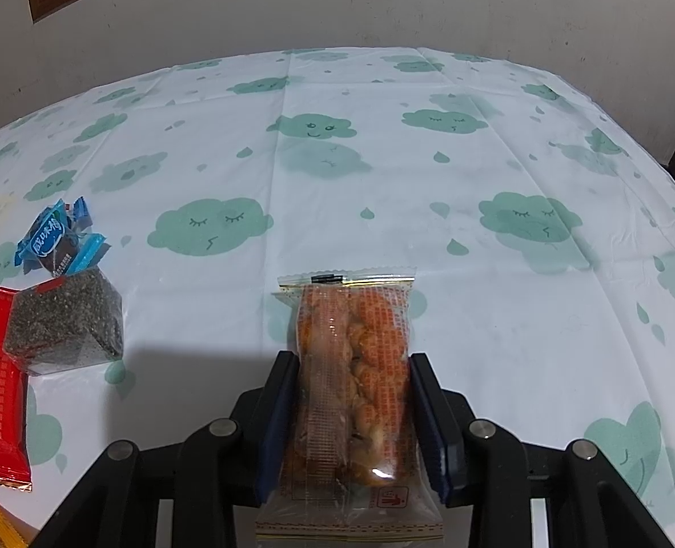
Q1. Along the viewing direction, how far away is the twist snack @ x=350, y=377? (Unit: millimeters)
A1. 102 mm or so.

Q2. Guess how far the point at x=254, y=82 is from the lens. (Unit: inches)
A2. The point at x=254, y=82 sits about 12.6 in away.

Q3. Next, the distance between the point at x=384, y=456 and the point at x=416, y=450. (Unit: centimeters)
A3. That's roughly 1.1 cm.

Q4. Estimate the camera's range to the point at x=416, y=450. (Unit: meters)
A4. 0.091 m, roughly.

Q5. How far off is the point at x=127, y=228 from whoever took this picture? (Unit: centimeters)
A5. The point at x=127, y=228 sits about 18.1 cm away.

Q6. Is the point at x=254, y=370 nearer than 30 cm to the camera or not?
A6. yep

